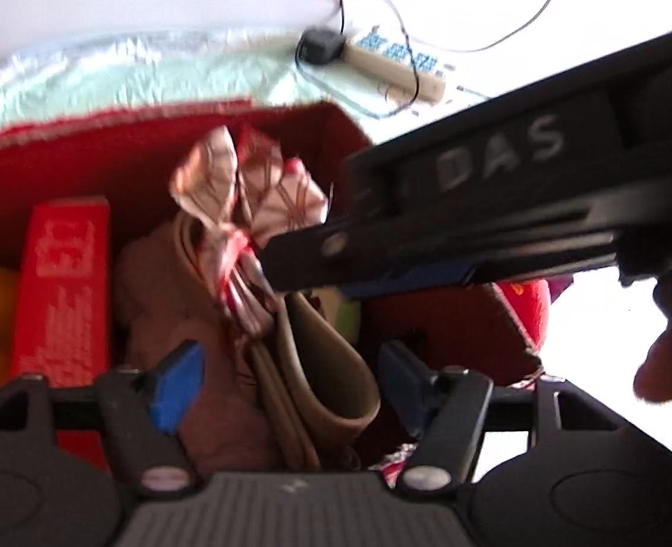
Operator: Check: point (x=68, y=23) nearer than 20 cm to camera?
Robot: no
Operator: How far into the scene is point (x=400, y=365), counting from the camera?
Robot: 12.2 cm
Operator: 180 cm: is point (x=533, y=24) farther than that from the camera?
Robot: no
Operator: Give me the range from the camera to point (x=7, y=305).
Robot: 18.9 cm
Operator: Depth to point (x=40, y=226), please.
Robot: 18.9 cm
